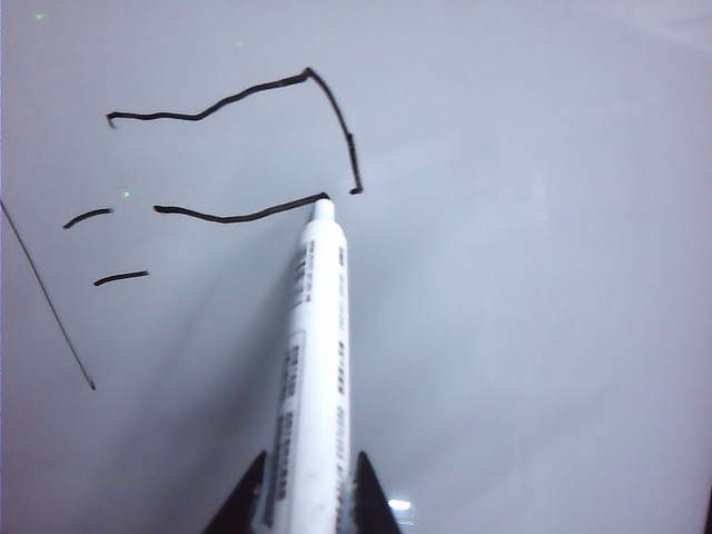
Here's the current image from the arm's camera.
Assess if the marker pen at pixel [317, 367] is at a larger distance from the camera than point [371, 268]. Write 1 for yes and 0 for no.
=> 0
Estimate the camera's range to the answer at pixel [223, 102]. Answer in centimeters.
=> 16.1 centimeters
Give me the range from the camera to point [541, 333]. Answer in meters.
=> 0.178 meters
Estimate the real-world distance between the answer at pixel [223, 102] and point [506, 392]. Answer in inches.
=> 5.8 inches
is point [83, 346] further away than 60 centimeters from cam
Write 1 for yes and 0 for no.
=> 0
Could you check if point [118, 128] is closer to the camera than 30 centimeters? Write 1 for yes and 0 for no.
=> 1
